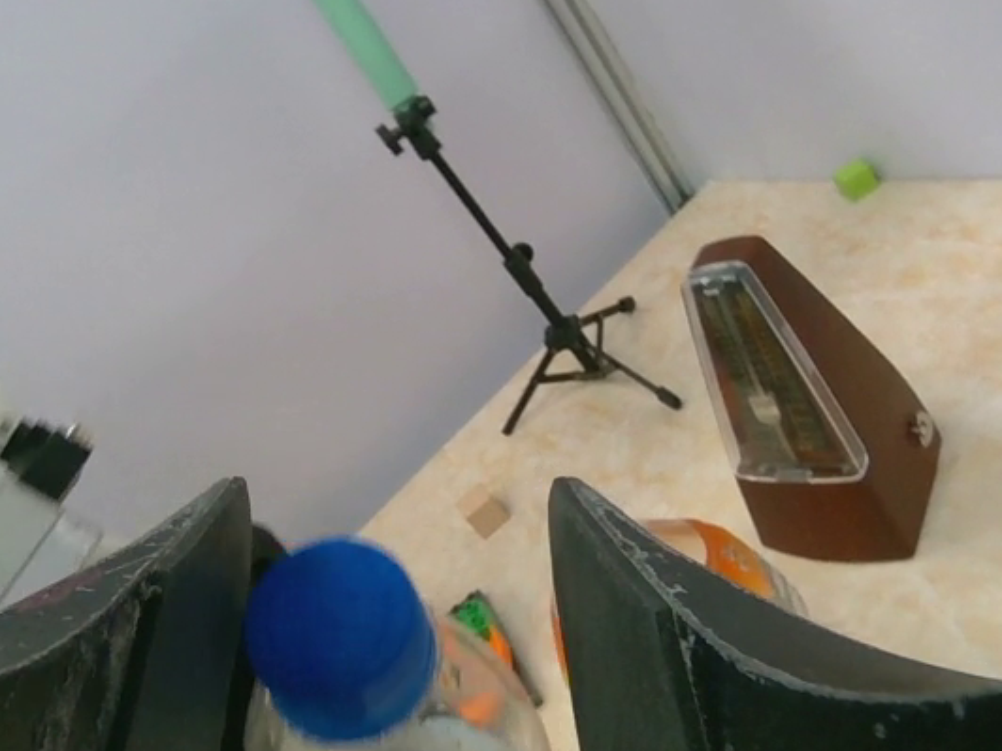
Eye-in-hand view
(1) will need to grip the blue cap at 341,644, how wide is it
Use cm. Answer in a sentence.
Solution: My estimate is 2.7 cm.
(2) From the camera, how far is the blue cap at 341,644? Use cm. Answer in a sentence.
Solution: I'd say 12.4 cm.
